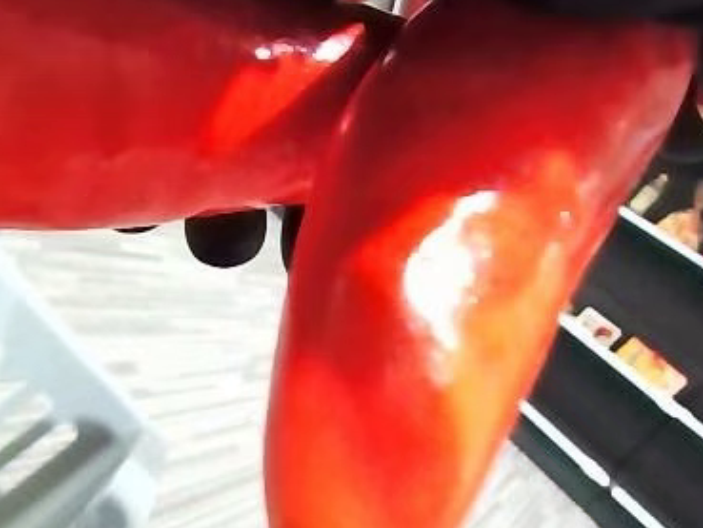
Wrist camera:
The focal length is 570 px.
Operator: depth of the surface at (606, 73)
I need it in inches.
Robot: 2.8
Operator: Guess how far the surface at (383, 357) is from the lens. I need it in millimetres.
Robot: 63
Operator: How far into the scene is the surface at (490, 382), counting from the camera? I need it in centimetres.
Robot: 6.7
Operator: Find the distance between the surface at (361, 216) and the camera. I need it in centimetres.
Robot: 6.8
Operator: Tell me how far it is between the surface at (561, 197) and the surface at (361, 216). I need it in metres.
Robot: 0.024
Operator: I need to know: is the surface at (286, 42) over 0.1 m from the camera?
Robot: no
